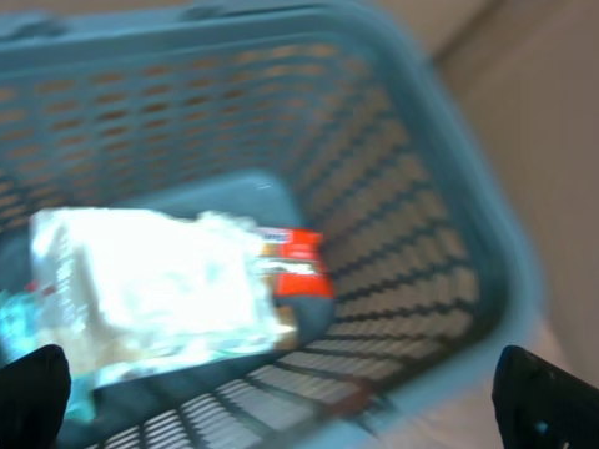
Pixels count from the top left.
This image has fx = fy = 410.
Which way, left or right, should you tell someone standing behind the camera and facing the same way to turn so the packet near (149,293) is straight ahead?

left

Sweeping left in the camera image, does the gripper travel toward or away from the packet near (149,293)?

toward

